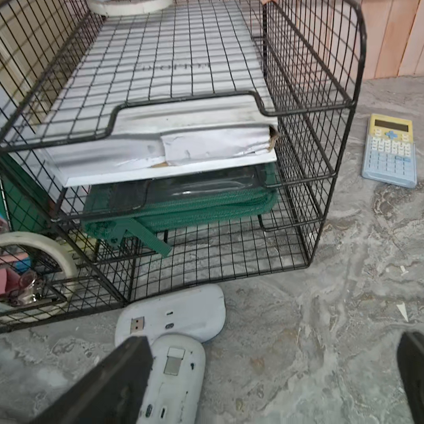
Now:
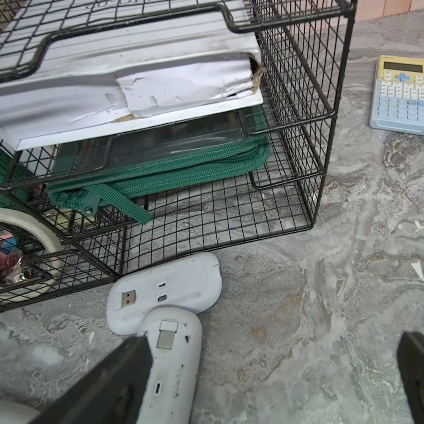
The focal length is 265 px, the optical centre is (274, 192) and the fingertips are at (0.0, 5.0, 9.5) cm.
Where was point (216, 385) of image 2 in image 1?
[216, 414]
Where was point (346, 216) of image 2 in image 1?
[339, 257]
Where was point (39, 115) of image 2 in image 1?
[90, 160]
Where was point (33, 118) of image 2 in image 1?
[85, 162]
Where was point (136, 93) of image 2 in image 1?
[174, 147]
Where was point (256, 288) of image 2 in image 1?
[256, 321]
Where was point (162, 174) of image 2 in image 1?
[182, 212]
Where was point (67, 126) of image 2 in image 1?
[110, 169]
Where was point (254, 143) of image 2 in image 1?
[265, 191]
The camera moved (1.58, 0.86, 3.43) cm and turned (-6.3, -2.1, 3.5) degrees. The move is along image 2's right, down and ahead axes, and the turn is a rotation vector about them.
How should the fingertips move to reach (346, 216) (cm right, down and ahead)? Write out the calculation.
Same point in image 1: (339, 257)
Lens distortion: small
Without the rotation = (339, 257) rotated by (6.3, 2.1, -3.5) degrees = (351, 223)
Shift in y = 223 - 216 = 7 px, too small to triangulate
Depth by eye: about 30.1 cm
Right of the camera = (x - centre x) * depth / focal length = (346 - 274) * 30.1 / 265 = 8.2 cm
Down from the camera = (y - centre y) * depth / focal length = (216 - 192) * 30.1 / 265 = 2.7 cm
From the fingertips = (right, down, depth) - fingertips = (8.2, 2.7, 30.1) - (0.0, 5.0, 9.5) = (8.2, -2.3, 20.6) cm
Between the fingers? no
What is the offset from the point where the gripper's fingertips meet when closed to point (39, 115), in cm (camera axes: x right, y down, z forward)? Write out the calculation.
Same point in image 1: (90, 160)
Lens distortion: small
Without the rotation = (90, 160) rotated by (6.3, 2.1, -3.5) degrees = (99, 142)
Shift in x = 99 - 39 = 60 px
Pixels from centre = 99 - 274 = -175 px
Depth = (focal length * move right - pixels from centre * move ahead) / shift = (265 * 1.58 - (-175) * 3.43) / 60 = (418.7 - (-600.25)) / 60 = 1018.95 / 60 = 17.0 cm
Right of the camera: about -15.1 cm
Down from the camera: about -4.6 cm
From the fingertips = (right, down, depth) - fingertips = (-15.1, -4.6, 17.0) - (0.0, 5.0, 9.5) = (-15.1, -9.6, 7.5) cm
Between the fingers? no
